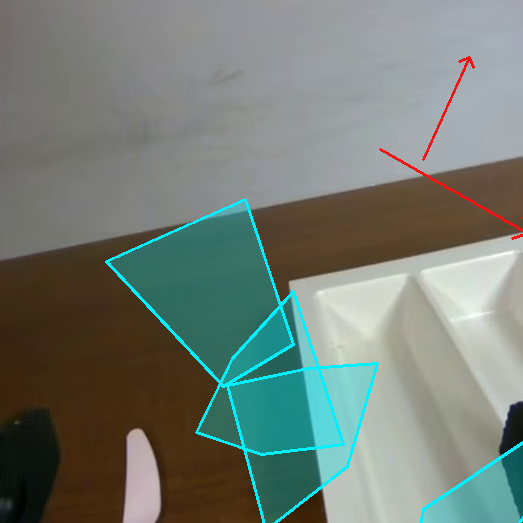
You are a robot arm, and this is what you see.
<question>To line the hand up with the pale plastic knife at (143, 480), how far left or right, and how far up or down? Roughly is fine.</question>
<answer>Left 87 mm and down 177 mm</answer>
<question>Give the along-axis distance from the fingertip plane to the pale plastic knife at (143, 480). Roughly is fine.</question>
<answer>131 mm</answer>
